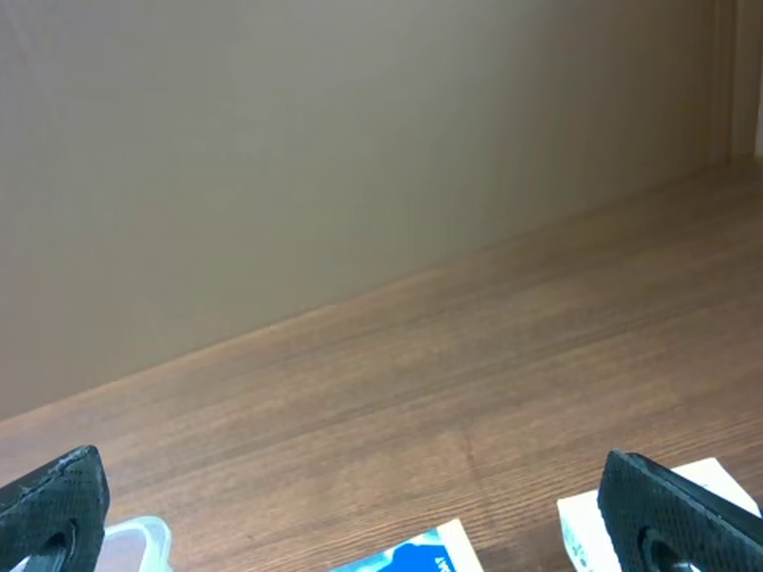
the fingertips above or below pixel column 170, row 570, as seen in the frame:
above
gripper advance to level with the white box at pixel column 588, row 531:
3.7 inches
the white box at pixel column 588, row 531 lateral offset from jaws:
right by 3.9 inches
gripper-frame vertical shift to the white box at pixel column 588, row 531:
down by 5.0 inches
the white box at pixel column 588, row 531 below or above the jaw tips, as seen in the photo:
below
